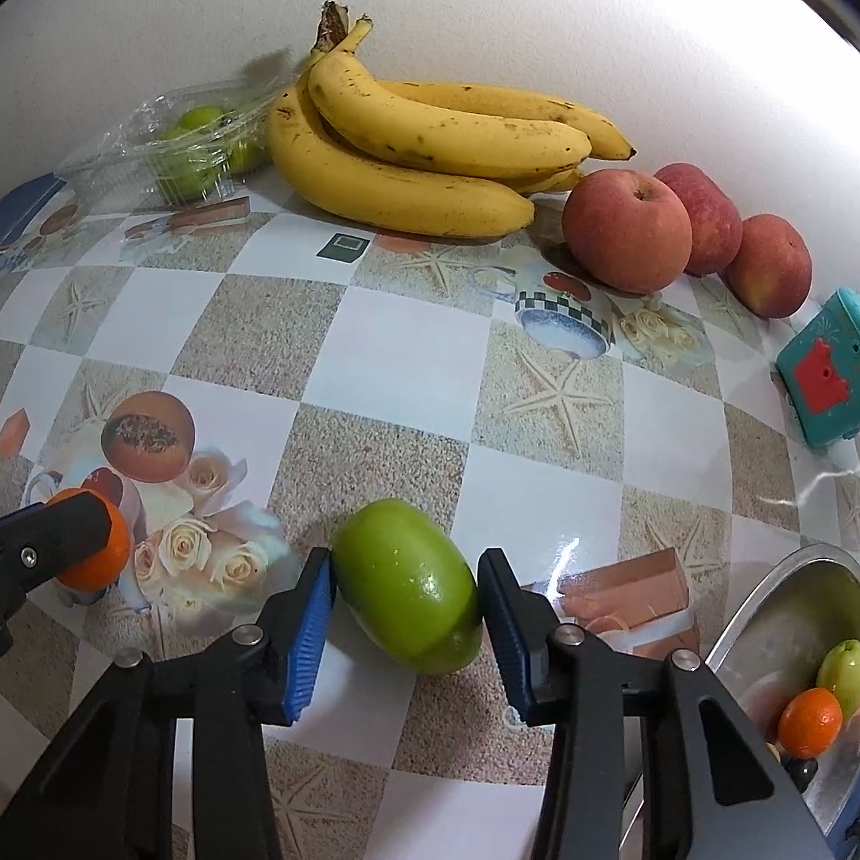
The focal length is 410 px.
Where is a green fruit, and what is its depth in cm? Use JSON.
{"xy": [406, 583], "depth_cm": 10.0}
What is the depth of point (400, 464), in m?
0.145
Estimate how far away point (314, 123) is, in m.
0.168
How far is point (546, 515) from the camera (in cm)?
14.1
